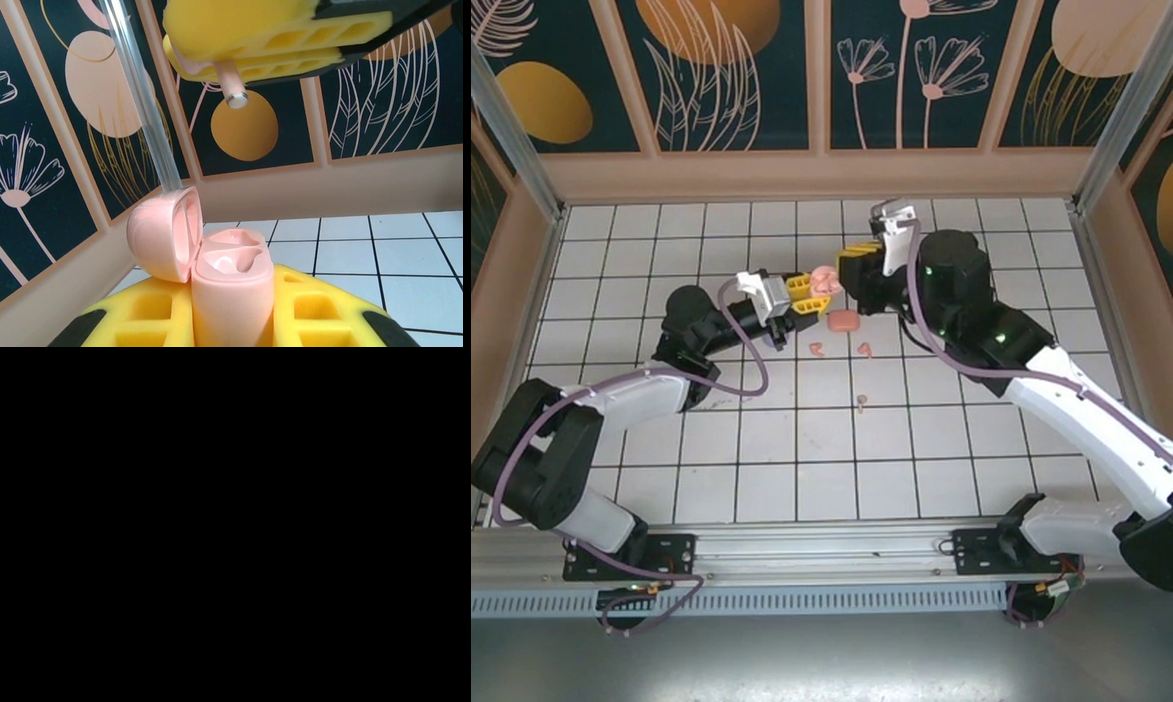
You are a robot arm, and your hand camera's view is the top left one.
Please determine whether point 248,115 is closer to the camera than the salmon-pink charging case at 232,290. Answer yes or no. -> No
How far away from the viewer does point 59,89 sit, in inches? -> About 22.3 inches
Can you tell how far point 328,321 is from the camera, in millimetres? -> About 63 millimetres
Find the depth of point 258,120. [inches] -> About 27.7 inches
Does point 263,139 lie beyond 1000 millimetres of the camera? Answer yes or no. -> No
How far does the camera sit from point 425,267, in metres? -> About 0.439 metres
